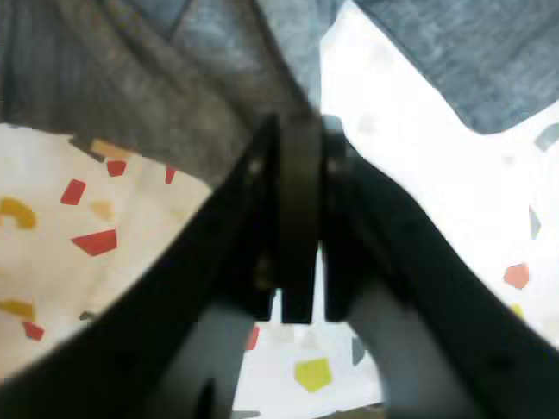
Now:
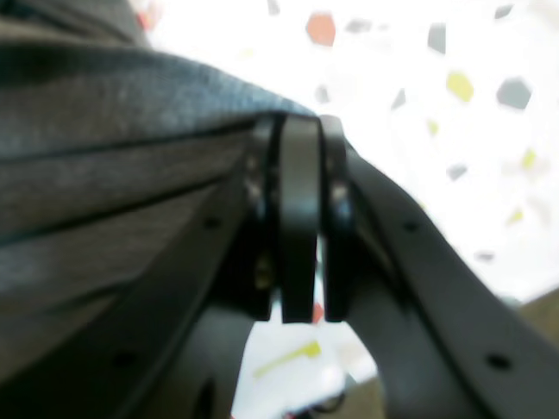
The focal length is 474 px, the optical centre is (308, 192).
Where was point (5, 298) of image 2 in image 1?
hidden
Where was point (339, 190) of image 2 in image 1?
on the gripper
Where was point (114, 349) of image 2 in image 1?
on the gripper
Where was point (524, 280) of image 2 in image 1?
out of view
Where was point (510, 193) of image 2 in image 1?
out of view
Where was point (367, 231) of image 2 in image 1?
on the gripper
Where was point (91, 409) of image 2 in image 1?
on the gripper
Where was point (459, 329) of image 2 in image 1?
on the gripper
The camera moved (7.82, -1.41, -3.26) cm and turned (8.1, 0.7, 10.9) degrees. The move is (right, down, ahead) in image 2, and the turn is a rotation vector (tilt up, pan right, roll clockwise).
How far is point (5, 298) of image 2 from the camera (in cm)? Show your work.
In image 1: hidden, so can't triangulate
Depth by eye ≈ 14.8 cm
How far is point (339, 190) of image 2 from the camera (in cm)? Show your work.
In image 1: it moves with the camera, so can't triangulate
Depth by eye ≈ 9.2 cm
